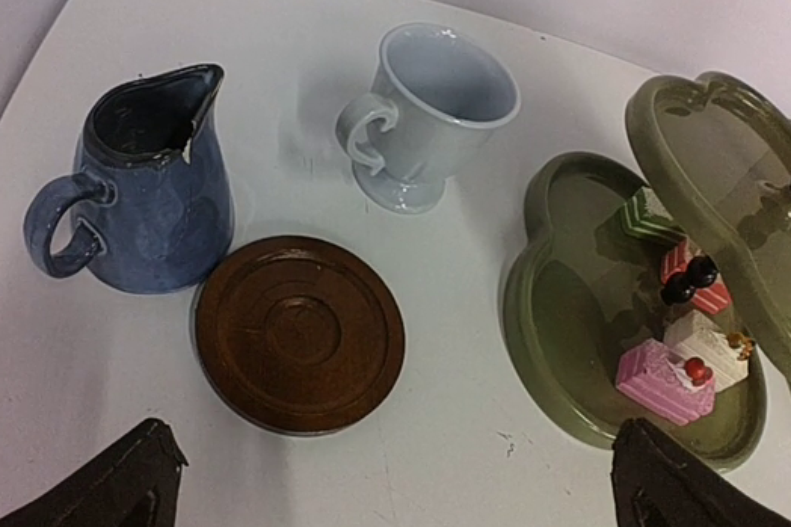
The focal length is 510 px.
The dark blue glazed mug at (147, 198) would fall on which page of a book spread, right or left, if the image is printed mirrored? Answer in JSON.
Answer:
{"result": "right"}
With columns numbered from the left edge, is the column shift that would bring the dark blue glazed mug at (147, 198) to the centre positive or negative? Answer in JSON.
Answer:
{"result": "positive"}
